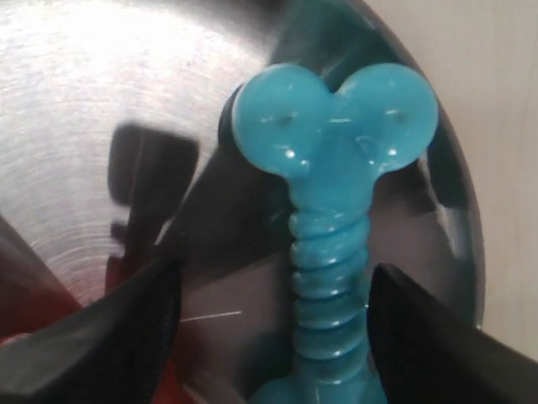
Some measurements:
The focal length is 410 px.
How far ahead of the fingertips is the turquoise bone @ (331, 211), measured along the gripper's pointing direction (mm)? Just the number.
11

Along the tool's pointing axis, how far past the tip is the silver plate @ (84, 102) (mm)? Just the number.
25

Does aligning the hand with the turquoise bone @ (331, 211) involve moving right?
Yes

To point the jaws dead-on at the silver plate @ (84, 102), how much should they move horizontally and vertically in the end effector's frame (mm)?
left by 56, up by 53

vertical gripper-frame offset to the turquoise bone @ (331, 211) (mm)?
up by 23

